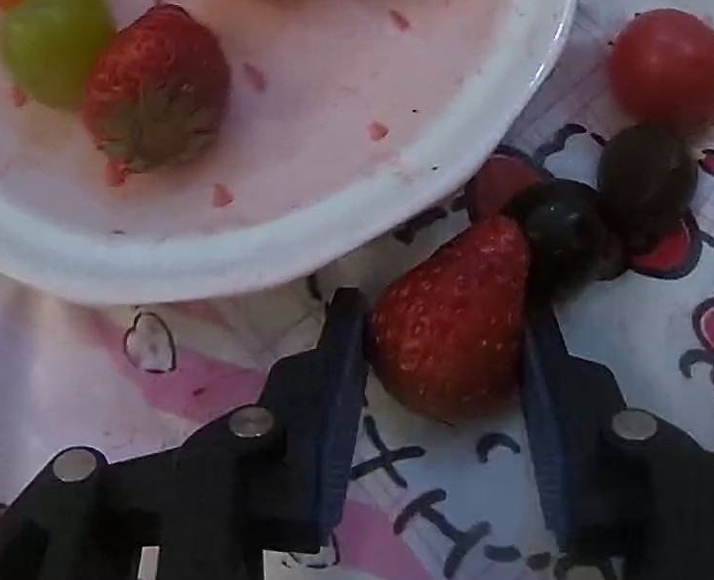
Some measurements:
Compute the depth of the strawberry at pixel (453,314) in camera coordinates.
4.1 in.

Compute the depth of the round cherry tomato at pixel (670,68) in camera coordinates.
4.3 in.

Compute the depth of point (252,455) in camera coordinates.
3.1 in.

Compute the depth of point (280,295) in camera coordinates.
5.0 in.

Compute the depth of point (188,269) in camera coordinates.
4.3 in.

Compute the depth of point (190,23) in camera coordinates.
4.6 in.

